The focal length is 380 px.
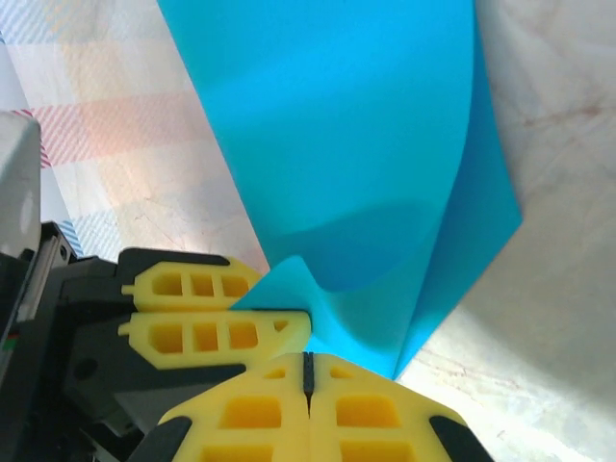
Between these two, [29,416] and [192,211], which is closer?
[29,416]

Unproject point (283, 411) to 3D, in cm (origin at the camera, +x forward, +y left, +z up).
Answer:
(6.6, 0.4, -3.1)

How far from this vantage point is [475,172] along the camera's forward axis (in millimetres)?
79

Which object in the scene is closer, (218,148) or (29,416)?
(29,416)

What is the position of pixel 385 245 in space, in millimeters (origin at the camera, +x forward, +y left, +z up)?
(104, -23, -4)

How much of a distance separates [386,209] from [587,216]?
0.144ft

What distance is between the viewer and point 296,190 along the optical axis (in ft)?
0.41

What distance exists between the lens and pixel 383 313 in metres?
0.11

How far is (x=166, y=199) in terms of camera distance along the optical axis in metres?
0.22

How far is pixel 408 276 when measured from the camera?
0.332 ft

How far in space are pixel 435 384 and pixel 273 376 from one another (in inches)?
2.18

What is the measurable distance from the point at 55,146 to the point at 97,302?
1.427 ft

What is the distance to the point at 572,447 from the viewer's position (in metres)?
0.08

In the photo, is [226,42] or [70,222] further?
[70,222]

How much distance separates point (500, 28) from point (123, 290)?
0.397 feet

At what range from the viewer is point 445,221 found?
0.09 metres

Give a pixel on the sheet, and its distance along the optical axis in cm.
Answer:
(355, 145), 10.0 cm

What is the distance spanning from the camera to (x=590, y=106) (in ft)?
0.20
